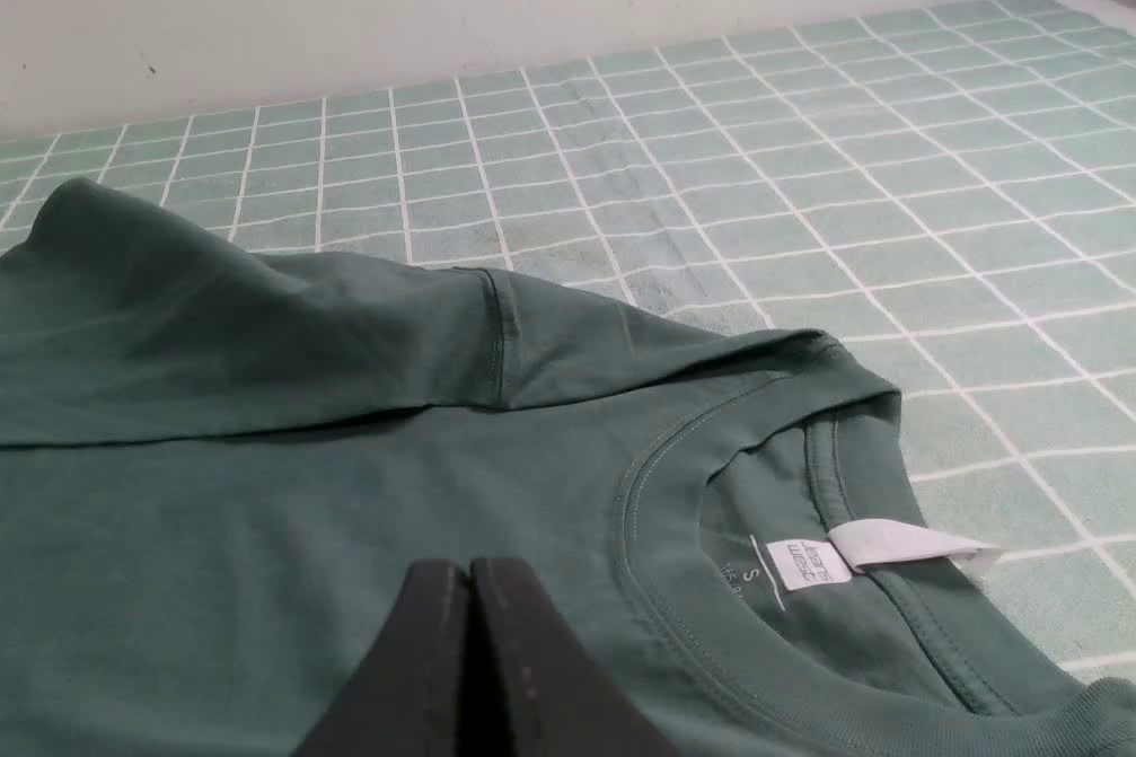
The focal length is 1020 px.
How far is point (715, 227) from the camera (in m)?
0.516
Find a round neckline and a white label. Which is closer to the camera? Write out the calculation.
Round neckline: at (827, 713), depth ≈ 27.3 cm
White label: at (807, 561), depth ≈ 31.4 cm
Compare the depths: 27.3 < 31.4
Closer to the camera: round neckline
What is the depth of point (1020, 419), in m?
0.368
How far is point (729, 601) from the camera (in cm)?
30.7
